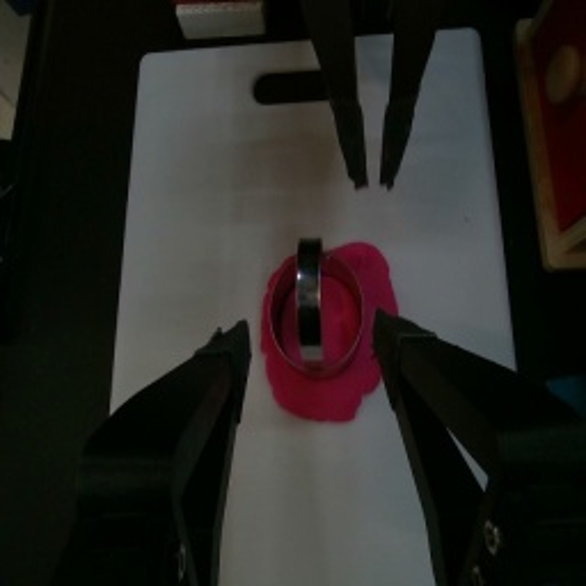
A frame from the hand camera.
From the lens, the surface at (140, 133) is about 291 mm away.
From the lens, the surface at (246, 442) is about 237 mm away.
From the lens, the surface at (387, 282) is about 247 mm away.
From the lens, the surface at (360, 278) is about 250 mm away.
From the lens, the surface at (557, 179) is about 237 mm away.
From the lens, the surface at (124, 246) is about 273 mm away.
